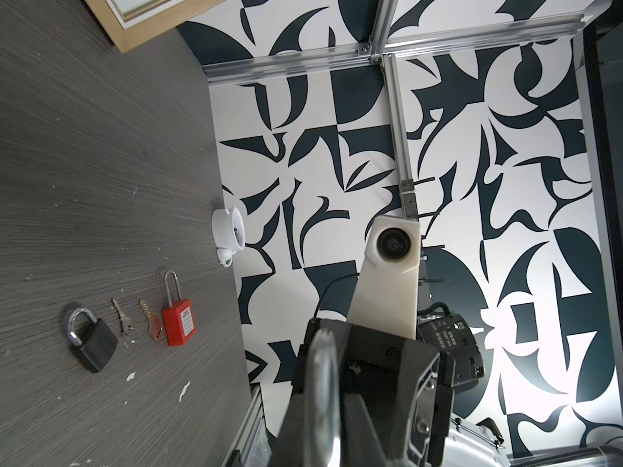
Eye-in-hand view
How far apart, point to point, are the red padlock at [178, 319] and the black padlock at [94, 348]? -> 0.124 m.
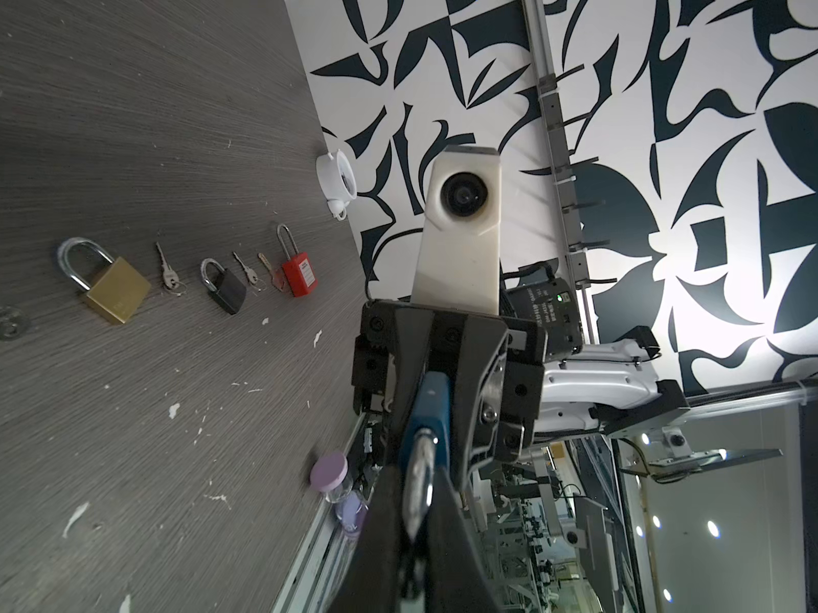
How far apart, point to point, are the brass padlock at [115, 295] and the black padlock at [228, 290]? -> 0.101 m.
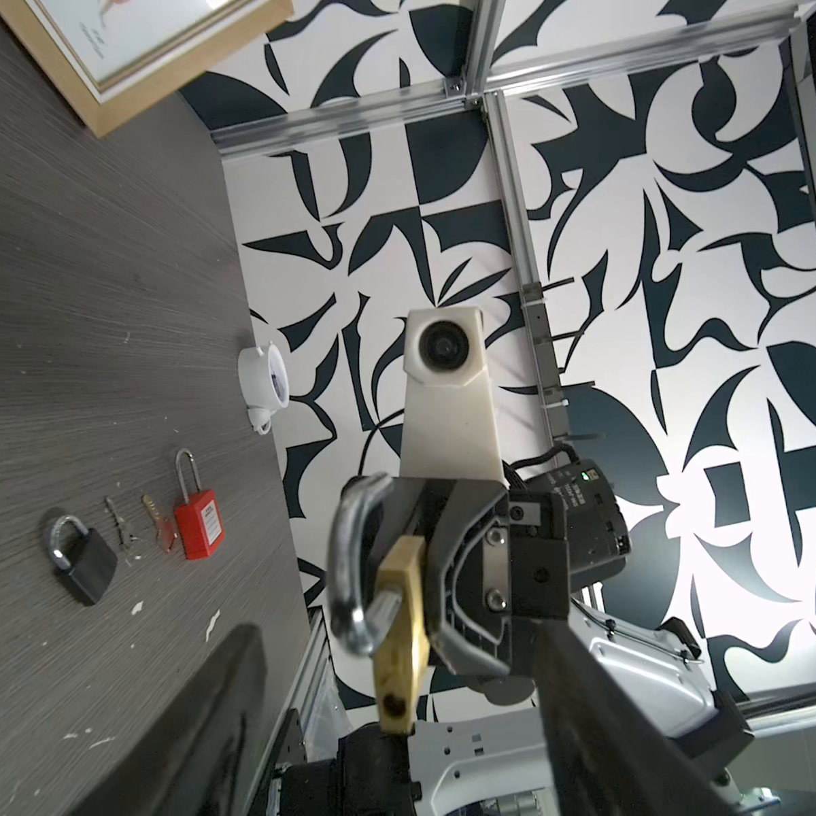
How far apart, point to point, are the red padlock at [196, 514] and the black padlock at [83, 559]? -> 0.124 m.
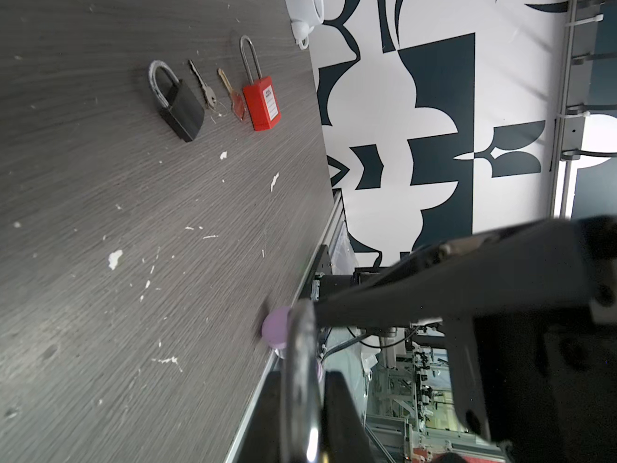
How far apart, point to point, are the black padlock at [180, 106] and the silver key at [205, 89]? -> 0.053 m.
